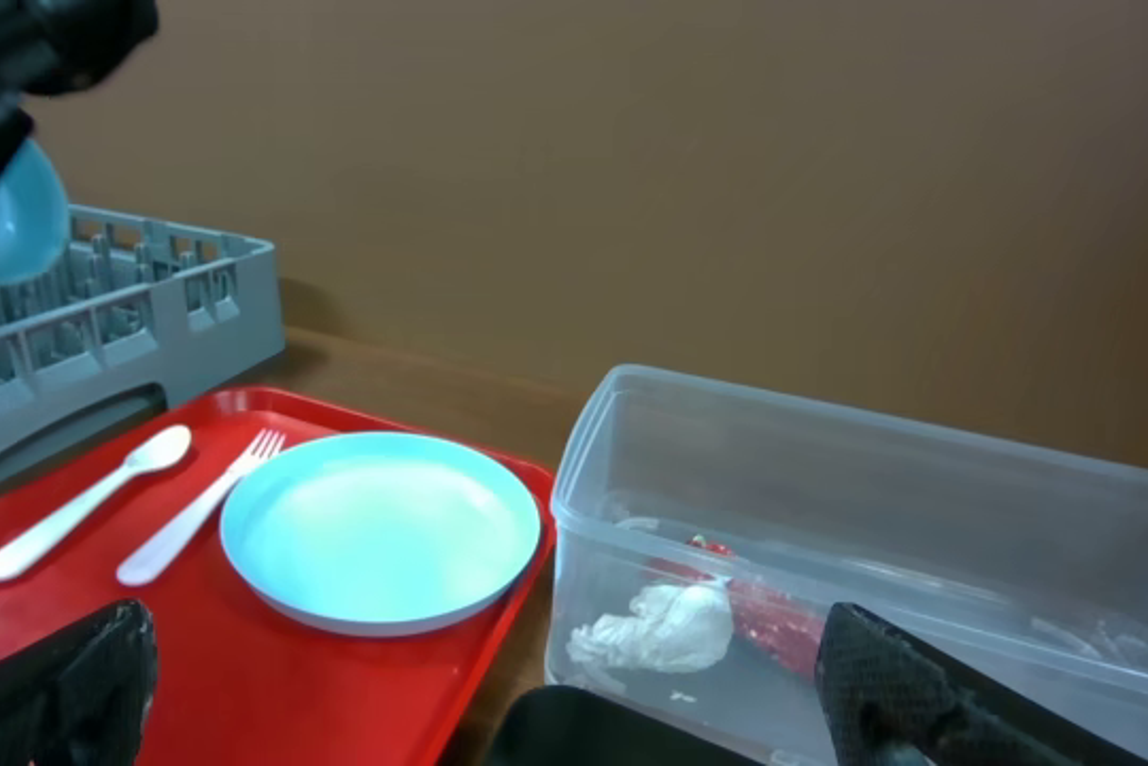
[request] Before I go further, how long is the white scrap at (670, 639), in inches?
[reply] 2.4 in.
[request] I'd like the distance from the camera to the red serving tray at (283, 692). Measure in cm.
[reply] 30.8 cm.
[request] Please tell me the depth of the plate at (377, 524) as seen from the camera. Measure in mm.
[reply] 421 mm.
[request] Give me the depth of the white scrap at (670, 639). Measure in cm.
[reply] 28.0 cm.
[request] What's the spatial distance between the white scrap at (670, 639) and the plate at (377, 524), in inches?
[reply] 7.9 in.
